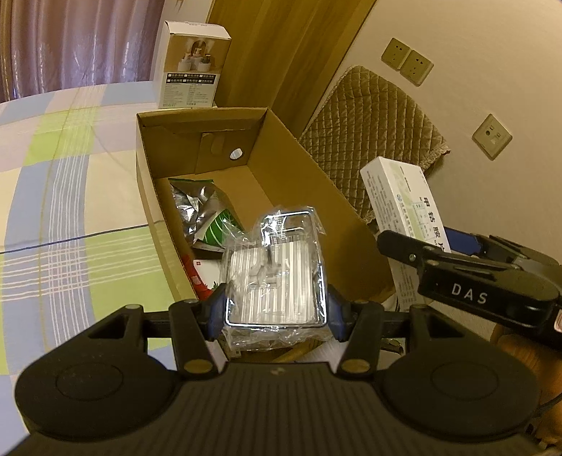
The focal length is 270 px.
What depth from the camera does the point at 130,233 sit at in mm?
331

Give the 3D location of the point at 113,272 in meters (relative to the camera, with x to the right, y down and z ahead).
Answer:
(-0.212, 0.057, 0.291)

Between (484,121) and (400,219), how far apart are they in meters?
0.579

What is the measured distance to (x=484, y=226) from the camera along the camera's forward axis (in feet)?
1.823

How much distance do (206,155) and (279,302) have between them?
34.1 centimetres

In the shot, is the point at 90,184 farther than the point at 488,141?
No

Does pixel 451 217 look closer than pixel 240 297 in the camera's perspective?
No

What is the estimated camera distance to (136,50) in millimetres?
1045

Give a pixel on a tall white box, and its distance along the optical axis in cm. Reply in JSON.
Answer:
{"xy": [191, 67], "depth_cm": 46.0}

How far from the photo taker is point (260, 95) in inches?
31.06

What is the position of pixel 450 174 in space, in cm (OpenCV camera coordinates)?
(45.3, -14.3, 60.7)

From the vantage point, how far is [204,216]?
31.1cm

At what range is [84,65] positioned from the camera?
93.6cm

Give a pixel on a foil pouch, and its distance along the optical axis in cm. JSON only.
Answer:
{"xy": [200, 208], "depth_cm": 32.6}

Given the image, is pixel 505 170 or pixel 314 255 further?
pixel 505 170

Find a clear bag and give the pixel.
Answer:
[273,280]

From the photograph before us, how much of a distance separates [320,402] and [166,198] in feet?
1.289

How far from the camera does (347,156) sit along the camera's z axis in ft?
2.608

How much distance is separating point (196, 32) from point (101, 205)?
14.65 inches

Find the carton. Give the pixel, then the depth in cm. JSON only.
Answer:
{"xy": [308, 175], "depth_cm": 36.8}

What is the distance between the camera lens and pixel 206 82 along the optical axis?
1.672 feet
